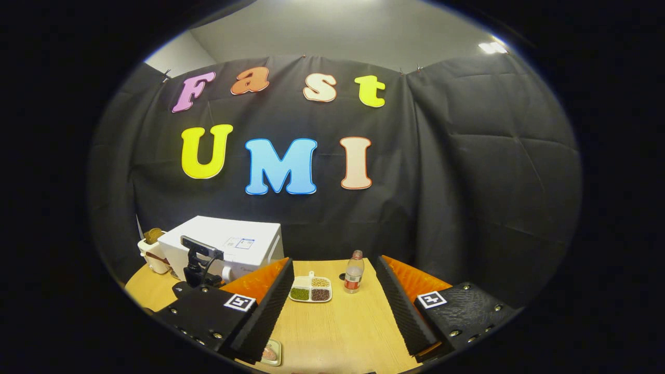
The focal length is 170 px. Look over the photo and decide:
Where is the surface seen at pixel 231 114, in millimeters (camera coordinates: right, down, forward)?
(-500, -430, 622)

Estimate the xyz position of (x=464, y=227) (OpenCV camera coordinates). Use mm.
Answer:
(595, 187, 559)

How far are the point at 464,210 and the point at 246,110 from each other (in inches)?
45.12

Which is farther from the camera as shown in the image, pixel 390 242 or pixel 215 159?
pixel 390 242

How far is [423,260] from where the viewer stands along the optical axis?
0.702m

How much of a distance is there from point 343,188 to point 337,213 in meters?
0.139

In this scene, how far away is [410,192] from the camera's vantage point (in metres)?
0.816

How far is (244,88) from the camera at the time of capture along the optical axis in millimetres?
613

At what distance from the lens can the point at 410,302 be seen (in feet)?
0.223

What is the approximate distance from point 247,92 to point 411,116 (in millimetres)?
896

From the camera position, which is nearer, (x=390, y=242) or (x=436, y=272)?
(x=436, y=272)

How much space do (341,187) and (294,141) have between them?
0.329m

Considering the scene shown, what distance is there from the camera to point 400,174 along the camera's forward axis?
0.800 meters

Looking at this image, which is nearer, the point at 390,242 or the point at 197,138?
the point at 197,138

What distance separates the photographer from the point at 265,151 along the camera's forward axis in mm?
695

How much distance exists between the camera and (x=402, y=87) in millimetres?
765

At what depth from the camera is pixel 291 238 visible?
0.764 metres

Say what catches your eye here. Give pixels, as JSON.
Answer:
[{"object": "light wooden table", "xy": [343, 332]}, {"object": "plain grey wall", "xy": [332, 31]}, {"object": "ceiling light", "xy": [490, 49]}]
